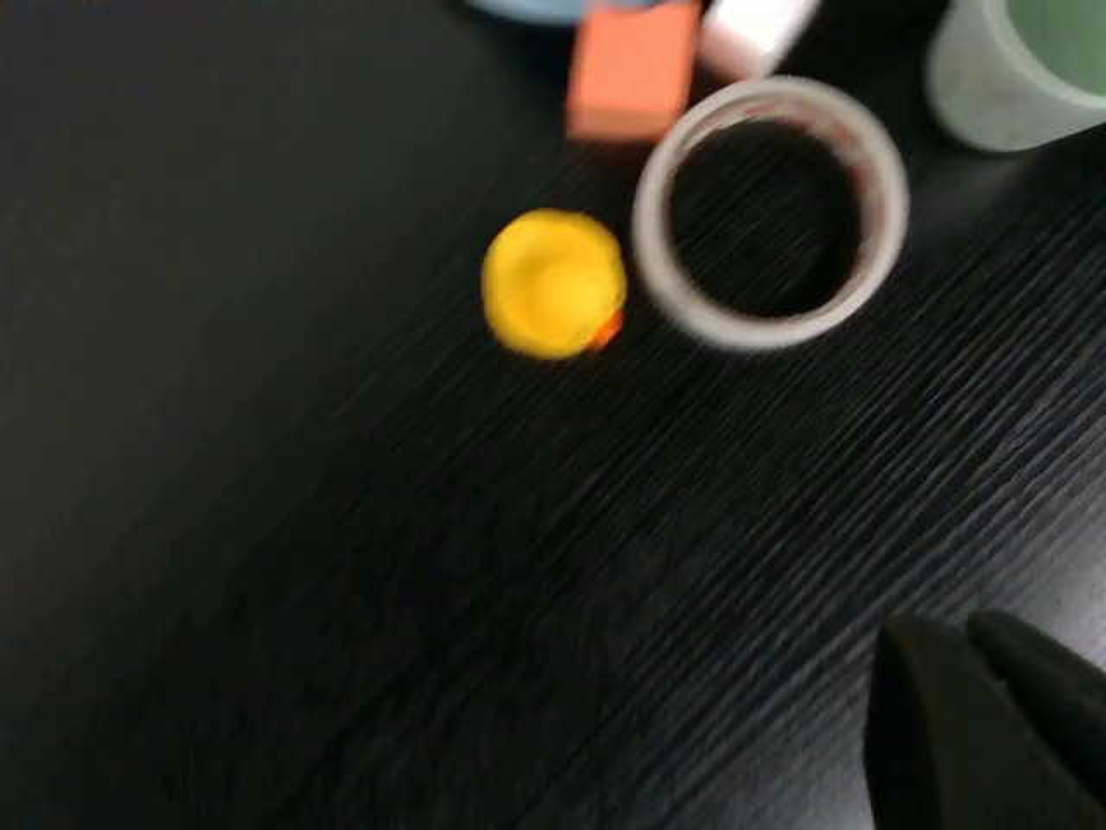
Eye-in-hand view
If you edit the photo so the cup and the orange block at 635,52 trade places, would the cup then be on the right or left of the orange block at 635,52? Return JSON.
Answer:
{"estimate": "left"}
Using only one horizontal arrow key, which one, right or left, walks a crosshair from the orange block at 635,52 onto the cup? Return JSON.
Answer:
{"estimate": "right"}
